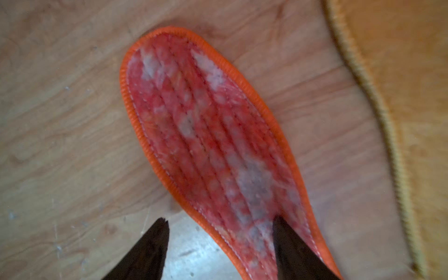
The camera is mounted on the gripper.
Prompt: How far is the mottled red insole from where the picture was taken? Answer in a sentence.
Response: Measured from the camera, the mottled red insole is 0.093 m away.

Prompt: Could you work out how far sideways the hand has to go to line up with the mottled red insole? Answer in a sentence.
Response: Laterally, the mottled red insole lies away from the gripper tips by 0.002 m to the left.

Prompt: How far do you have to raise or lower the gripper, in its own frame, to point straight at the mottled red insole? Answer in a sentence.
Response: The TCP, moving up or down in the tool frame to center on the mottled red insole, needs to go 0.039 m up.

